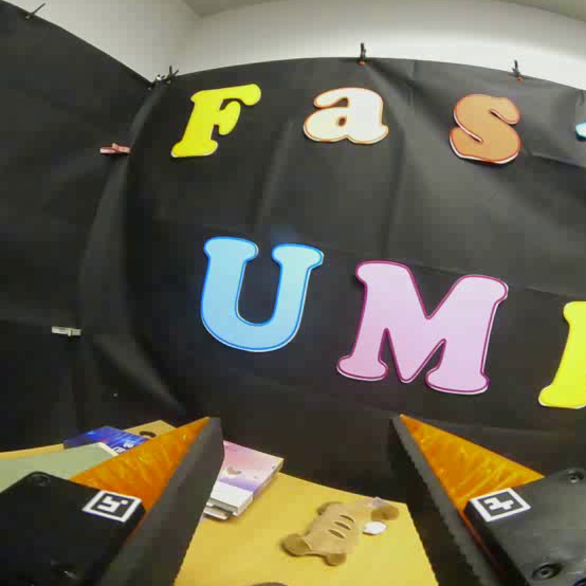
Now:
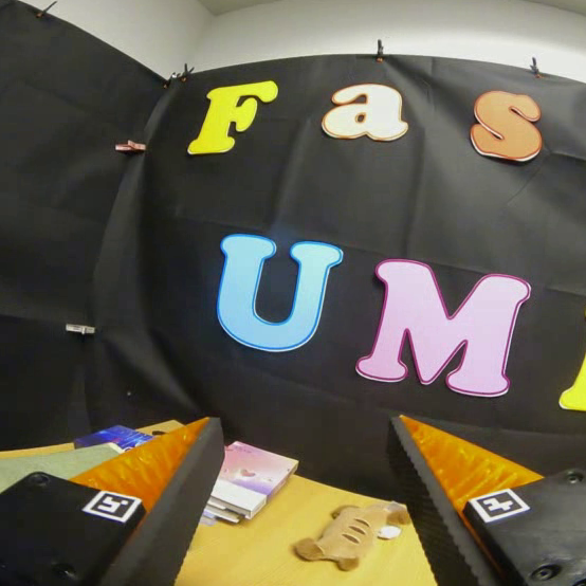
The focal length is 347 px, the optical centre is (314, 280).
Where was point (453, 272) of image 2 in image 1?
[431, 273]
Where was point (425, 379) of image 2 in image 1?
[405, 377]
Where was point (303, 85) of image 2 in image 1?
[285, 88]
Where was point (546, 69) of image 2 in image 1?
[527, 71]
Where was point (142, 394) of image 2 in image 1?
[127, 395]
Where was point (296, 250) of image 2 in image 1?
[278, 252]
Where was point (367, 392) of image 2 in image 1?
[349, 391]
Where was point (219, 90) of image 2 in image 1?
[203, 93]
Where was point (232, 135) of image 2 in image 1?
[215, 139]
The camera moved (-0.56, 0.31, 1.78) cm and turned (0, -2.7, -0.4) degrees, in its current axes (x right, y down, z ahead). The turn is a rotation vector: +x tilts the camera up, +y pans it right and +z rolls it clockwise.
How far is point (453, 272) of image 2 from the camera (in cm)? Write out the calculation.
Same point in image 1: (431, 273)
Lens distortion: too large to triangulate
Depth ≈ 71.7 cm
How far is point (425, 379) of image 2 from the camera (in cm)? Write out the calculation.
Same point in image 1: (405, 377)
Lens distortion: too large to triangulate
Depth ≈ 69.8 cm
